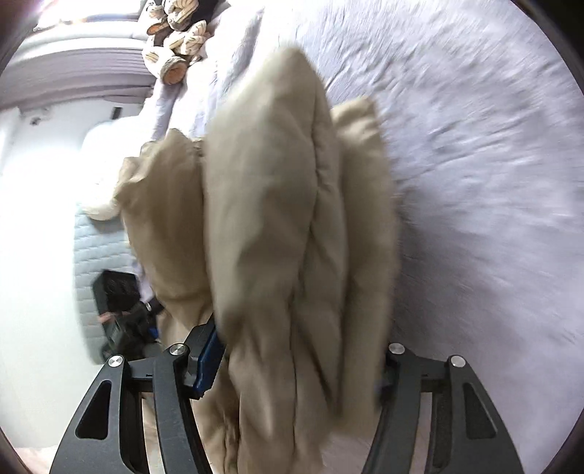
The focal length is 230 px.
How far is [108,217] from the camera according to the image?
982 mm

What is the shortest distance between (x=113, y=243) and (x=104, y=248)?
0.076 m

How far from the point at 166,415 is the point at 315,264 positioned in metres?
0.079

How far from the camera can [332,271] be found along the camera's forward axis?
0.094 meters

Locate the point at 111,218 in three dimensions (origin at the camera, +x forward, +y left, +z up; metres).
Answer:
(1.008, 1.007, 0.175)

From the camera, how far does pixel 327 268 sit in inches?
3.69

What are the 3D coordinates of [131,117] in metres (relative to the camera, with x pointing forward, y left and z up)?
(1.174, 1.149, 0.980)

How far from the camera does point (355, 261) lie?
104 mm

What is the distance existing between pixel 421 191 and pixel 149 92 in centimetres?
220.8

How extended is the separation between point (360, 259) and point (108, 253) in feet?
4.416

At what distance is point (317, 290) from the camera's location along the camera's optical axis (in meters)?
0.093

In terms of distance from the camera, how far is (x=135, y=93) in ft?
4.275

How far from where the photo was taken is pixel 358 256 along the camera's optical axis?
0.104 meters

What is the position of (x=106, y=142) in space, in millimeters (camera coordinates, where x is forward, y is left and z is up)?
(1054, 1247, 738)

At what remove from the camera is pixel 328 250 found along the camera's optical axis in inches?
3.68

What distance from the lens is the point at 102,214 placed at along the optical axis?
945mm

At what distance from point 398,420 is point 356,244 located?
7.9 cm
